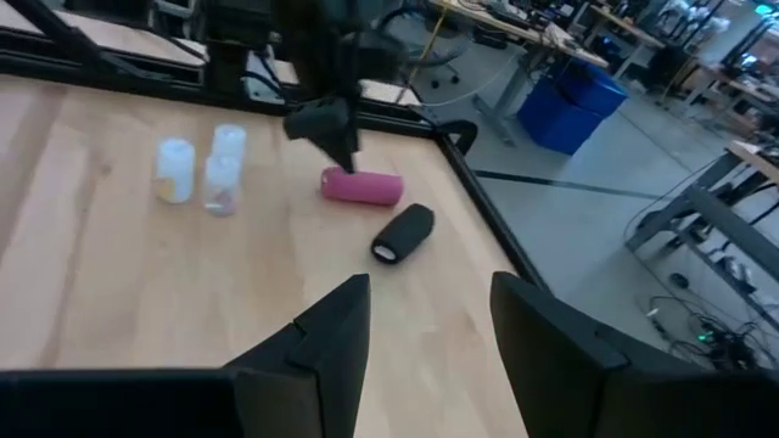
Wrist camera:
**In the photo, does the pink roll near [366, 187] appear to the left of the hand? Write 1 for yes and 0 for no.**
1

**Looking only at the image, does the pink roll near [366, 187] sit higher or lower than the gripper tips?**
higher

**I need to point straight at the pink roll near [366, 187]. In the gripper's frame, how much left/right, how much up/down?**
left: 1.7 in / down: 3.2 in

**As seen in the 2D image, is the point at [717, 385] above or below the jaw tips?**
below

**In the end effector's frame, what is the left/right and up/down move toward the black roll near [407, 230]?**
right: 0.2 in / down: 4.7 in

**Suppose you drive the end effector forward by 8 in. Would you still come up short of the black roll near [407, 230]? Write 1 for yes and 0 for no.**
1

